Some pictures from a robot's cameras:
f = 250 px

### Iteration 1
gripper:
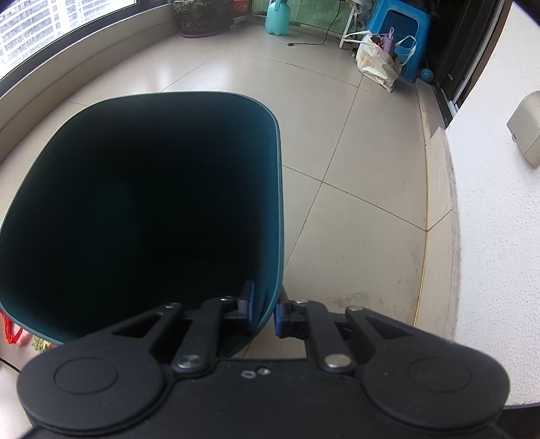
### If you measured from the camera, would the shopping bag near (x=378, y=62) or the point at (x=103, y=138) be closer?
the point at (x=103, y=138)

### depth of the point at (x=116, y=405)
36mm

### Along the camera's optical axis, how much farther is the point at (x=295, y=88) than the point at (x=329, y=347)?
704mm

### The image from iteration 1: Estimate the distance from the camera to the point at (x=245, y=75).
786mm


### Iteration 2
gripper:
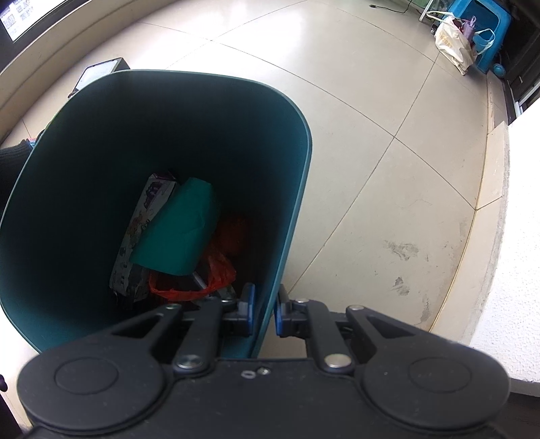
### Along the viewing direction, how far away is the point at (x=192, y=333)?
71mm

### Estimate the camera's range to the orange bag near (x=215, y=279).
274mm

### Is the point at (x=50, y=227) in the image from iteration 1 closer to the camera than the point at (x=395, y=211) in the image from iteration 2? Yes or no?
yes

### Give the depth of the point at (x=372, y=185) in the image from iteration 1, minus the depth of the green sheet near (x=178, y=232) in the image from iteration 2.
306mm

